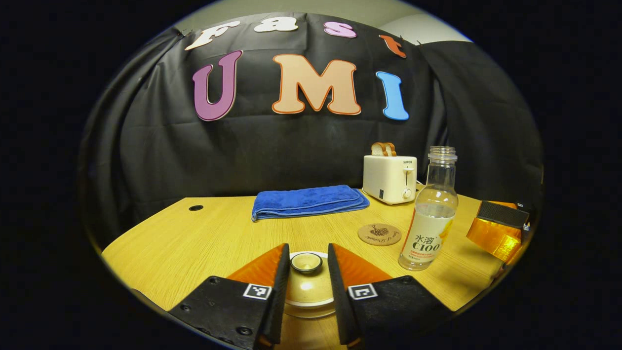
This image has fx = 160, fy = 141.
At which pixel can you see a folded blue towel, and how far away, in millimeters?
(307, 201), 463 millimeters
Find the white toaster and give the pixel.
(390, 178)
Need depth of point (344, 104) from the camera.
538 millimeters
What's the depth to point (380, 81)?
544 millimeters
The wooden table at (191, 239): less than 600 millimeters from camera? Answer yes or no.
Yes
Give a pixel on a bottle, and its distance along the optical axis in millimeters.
(430, 229), 131 millimeters
